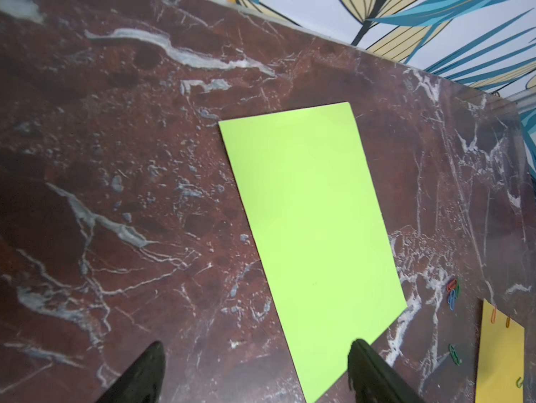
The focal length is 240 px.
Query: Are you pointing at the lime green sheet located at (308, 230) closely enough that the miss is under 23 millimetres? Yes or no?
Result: No
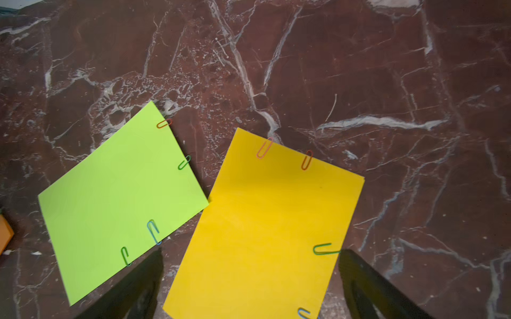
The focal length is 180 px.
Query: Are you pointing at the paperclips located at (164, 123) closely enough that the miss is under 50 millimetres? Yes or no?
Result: No
